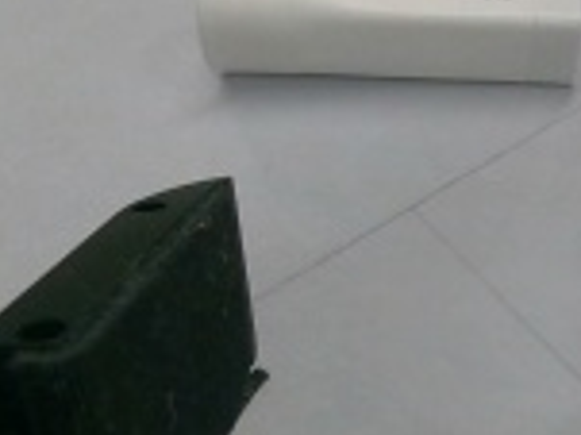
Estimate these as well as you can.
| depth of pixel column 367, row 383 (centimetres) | 16.1 |
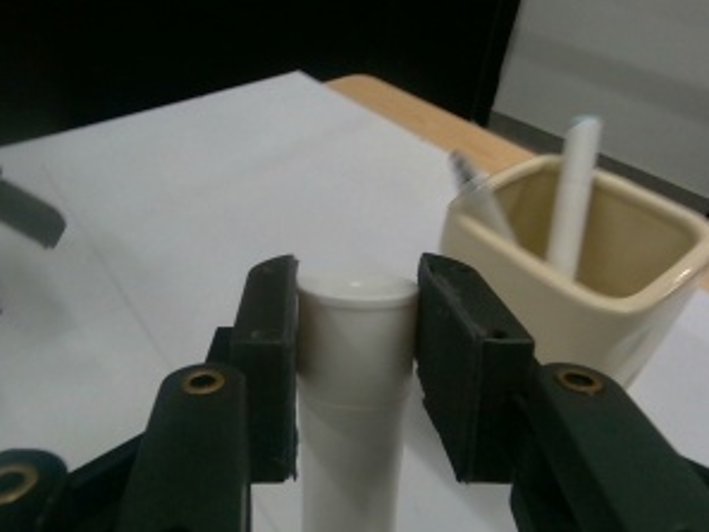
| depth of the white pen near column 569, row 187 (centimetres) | 22.7 |
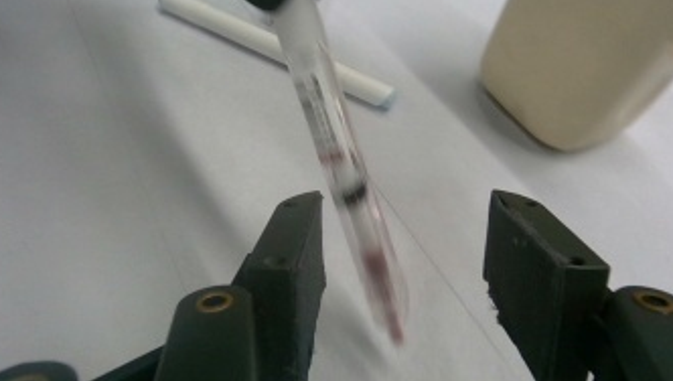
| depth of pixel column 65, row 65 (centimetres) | 22.4 |
